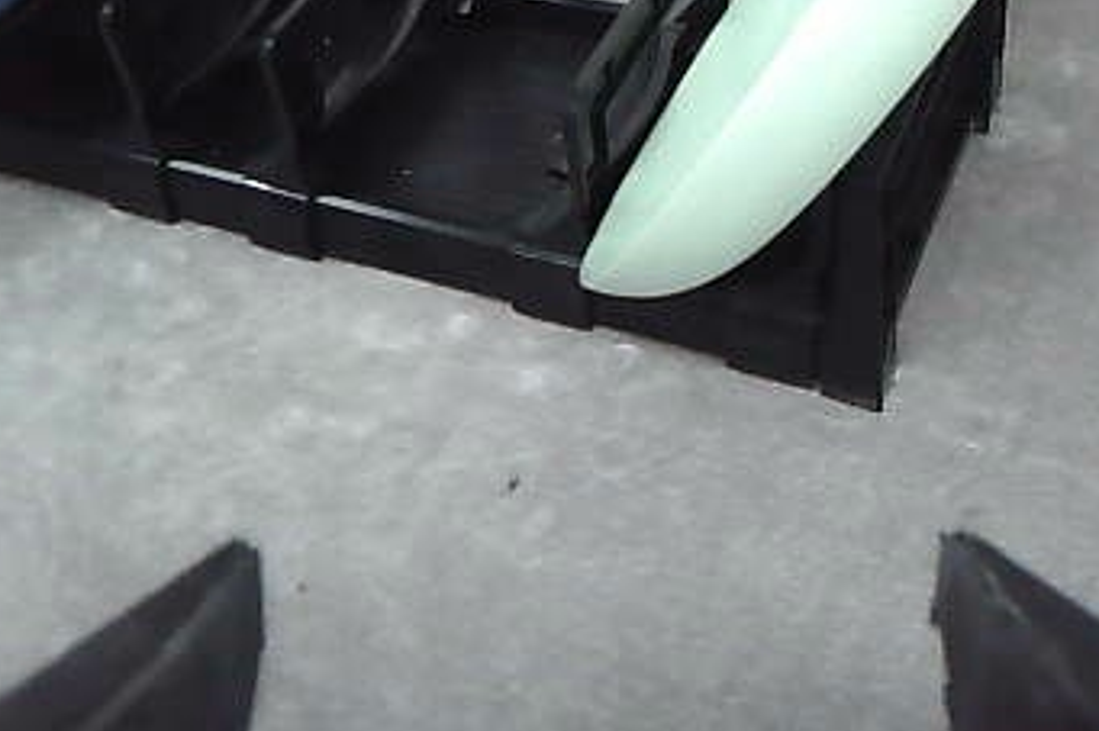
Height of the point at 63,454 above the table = 0.000 m.
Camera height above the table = 0.296 m.
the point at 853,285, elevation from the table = 0.041 m.
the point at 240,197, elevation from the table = 0.016 m.
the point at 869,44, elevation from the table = 0.130 m.
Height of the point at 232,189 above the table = 0.018 m.
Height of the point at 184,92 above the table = 0.026 m.
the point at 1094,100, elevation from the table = 0.000 m.
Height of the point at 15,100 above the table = 0.017 m.
